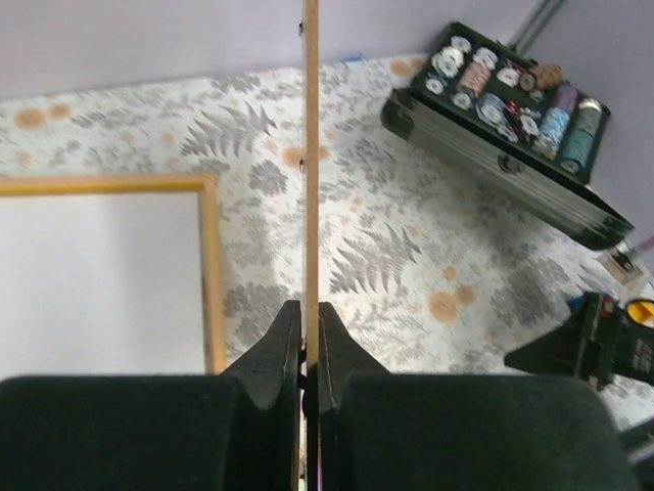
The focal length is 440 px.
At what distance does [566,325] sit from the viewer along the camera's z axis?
0.461 metres

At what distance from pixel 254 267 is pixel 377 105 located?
36.7 centimetres

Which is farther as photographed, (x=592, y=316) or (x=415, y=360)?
(x=415, y=360)

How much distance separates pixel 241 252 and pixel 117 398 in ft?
1.895

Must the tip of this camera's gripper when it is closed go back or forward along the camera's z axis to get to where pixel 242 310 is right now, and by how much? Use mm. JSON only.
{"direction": "forward", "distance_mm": 419}

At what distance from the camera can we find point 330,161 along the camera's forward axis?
694mm

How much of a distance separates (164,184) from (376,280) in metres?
0.328

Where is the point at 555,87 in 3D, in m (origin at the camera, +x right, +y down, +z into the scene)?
(0.403, -0.279, 0.782)

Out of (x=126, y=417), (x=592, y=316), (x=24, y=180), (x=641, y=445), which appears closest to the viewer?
(x=126, y=417)

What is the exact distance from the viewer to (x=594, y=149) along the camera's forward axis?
2.439 ft

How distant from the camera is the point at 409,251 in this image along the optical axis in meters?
0.655

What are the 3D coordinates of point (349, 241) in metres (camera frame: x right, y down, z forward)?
(0.033, -0.005, 0.642)

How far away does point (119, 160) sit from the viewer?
2.037ft

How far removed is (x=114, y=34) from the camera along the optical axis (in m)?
0.595

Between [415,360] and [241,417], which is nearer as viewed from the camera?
[241,417]

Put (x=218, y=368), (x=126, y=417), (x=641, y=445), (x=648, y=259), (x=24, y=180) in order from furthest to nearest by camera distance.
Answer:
(x=648, y=259), (x=641, y=445), (x=24, y=180), (x=218, y=368), (x=126, y=417)

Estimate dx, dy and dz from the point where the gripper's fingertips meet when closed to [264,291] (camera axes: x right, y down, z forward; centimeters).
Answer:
(-7.9, 4.0, 43.7)

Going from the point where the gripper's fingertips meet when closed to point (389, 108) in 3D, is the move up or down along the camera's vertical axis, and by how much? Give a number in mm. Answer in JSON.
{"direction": "up", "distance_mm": 189}

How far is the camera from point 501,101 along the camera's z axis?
2.439 feet

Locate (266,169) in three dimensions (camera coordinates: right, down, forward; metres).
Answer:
(-0.092, -0.115, 0.664)

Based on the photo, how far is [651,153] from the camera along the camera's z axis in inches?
29.60

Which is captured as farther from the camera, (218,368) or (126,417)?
(218,368)

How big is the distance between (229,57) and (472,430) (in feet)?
2.483

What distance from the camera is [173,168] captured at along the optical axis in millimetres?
633

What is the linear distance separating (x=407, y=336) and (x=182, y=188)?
1.229ft

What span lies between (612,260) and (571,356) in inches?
4.62

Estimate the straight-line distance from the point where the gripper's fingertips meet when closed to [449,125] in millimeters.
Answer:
440
